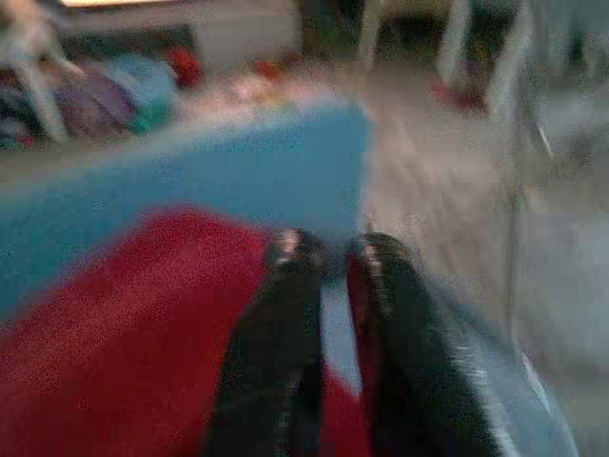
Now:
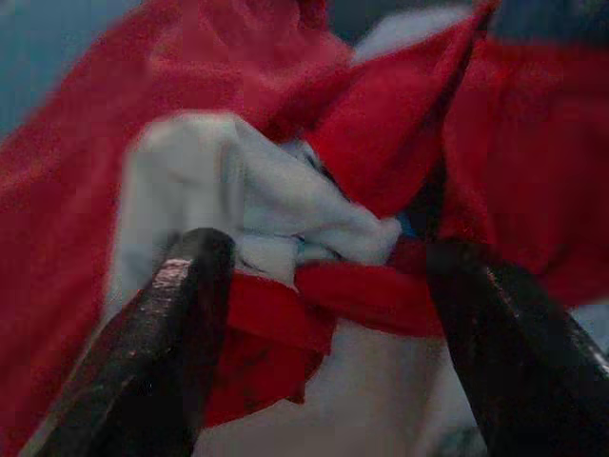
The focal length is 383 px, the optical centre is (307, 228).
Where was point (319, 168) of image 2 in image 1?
out of view
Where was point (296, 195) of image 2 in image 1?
out of view
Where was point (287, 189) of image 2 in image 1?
out of view
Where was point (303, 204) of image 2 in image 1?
out of view
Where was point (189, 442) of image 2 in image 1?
on the gripper
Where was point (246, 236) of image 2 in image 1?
out of view
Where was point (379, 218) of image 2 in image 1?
out of view
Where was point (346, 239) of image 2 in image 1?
out of view
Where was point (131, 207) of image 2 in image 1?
out of view
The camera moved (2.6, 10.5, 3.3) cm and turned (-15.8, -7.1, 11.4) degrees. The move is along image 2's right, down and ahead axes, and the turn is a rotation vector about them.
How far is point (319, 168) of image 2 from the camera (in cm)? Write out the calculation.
Same point in image 1: out of view, so can't triangulate
Estimated depth: about 11.9 cm
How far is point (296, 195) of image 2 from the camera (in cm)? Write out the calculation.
Same point in image 1: out of view, so can't triangulate
Estimated depth: about 10.9 cm
